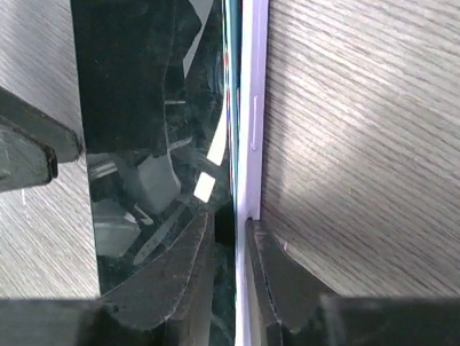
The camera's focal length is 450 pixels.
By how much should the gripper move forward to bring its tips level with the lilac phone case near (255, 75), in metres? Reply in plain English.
The lilac phone case near (255, 75) lies ahead of the gripper tips, along the gripper axis, by 0.031 m.
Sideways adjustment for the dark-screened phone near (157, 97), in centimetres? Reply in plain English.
With respect to the gripper tips, the lateral displacement of the dark-screened phone near (157, 97) is 2.4 cm left.
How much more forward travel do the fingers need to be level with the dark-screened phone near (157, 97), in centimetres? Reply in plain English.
Projected onto the approach axis, the distance from the fingertips to the dark-screened phone near (157, 97) comes to 3.6 cm.
